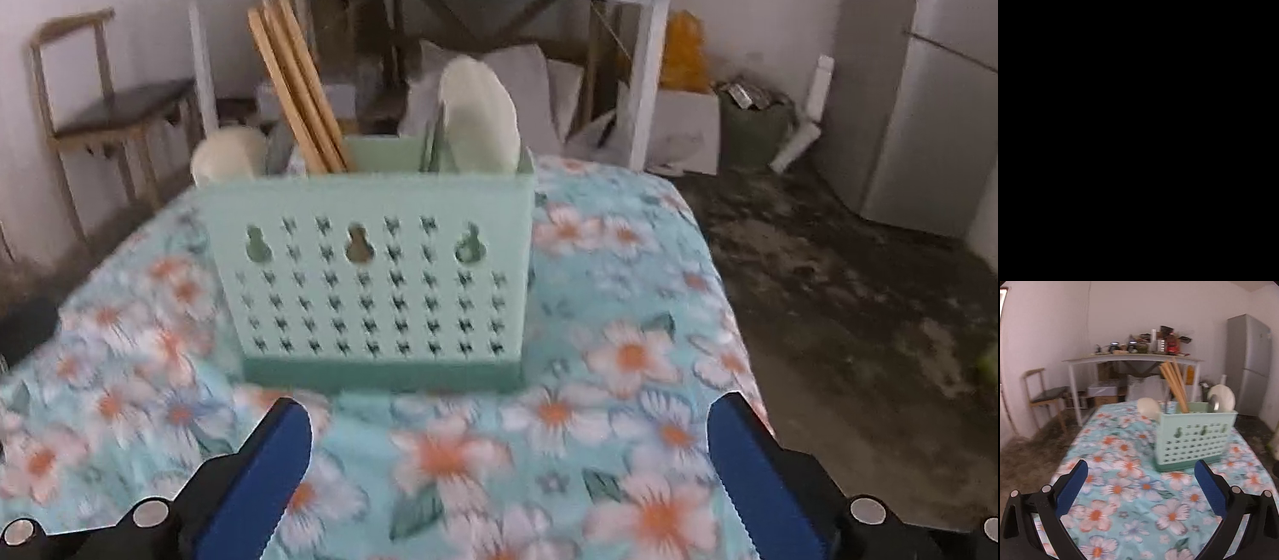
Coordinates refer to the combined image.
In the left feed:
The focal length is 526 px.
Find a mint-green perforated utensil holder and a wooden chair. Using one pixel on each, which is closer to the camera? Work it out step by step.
Mint-green perforated utensil holder: at (371, 283), depth ≈ 27.2 cm
Wooden chair: at (106, 105), depth ≈ 113.1 cm
Compare the depths: 27.2 < 113.1
Answer: mint-green perforated utensil holder
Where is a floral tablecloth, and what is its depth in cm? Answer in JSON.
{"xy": [583, 522], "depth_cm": 23.6}
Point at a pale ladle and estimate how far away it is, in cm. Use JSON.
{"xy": [230, 156], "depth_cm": 28.6}
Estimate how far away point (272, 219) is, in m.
0.24
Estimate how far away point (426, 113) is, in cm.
135.4
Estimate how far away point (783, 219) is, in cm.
159.7
